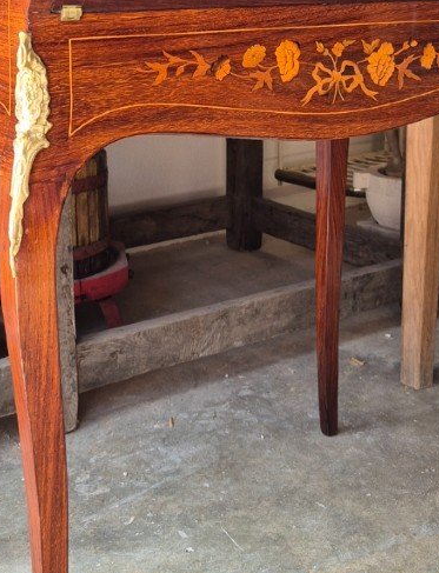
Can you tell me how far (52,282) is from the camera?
1014mm

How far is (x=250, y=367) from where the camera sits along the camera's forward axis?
2.42 metres

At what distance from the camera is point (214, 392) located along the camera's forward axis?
2288mm

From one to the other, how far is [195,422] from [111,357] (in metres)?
0.25

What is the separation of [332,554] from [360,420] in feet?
1.67

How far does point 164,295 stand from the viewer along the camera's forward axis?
2.84 meters

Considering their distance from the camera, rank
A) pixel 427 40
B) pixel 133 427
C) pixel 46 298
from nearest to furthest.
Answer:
pixel 46 298 < pixel 427 40 < pixel 133 427

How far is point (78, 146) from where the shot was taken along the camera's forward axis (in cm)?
98

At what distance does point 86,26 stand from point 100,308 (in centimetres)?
170

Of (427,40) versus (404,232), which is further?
(404,232)

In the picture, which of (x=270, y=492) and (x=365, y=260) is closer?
(x=270, y=492)

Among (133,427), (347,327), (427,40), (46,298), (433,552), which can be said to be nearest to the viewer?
(46,298)

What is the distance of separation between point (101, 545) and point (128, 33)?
1029 millimetres

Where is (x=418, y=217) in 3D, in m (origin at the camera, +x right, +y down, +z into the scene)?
(0.46, -0.16, 2.17)

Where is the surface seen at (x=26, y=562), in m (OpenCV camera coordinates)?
(-0.32, 0.45, 1.65)

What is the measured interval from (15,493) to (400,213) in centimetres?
155

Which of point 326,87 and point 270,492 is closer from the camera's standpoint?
point 326,87

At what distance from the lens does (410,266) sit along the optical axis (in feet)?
7.36

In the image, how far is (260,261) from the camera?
10.3 ft

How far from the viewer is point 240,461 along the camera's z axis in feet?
6.50

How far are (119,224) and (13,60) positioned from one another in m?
2.00

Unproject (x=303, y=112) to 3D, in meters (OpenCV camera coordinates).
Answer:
(0.10, -0.22, 1.14)

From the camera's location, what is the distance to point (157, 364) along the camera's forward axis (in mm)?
2092
